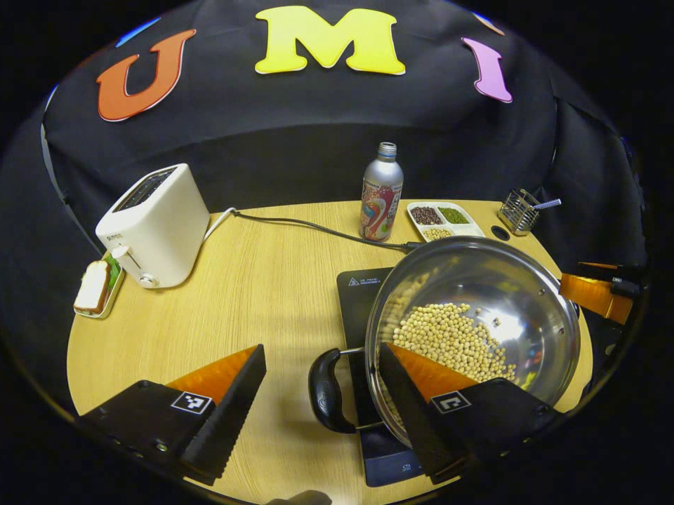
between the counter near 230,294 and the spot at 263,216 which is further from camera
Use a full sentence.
When the counter near 230,294 and the spot at 263,216 are compared by camera distance, the farther is the spot at 263,216.
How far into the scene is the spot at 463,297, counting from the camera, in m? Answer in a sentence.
The camera's distance to the spot at 463,297 comes out to 0.244 metres.
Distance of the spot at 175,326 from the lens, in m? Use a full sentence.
The camera sees the spot at 175,326 at a depth of 0.253 metres.
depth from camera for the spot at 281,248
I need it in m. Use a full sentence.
The camera sees the spot at 281,248 at a depth of 0.387 metres.
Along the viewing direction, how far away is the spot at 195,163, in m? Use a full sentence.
Relative to the camera, the spot at 195,163 sits at a depth of 0.429 metres.
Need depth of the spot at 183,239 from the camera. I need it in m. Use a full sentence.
Looking through the camera, the spot at 183,239 is about 0.302 metres away.
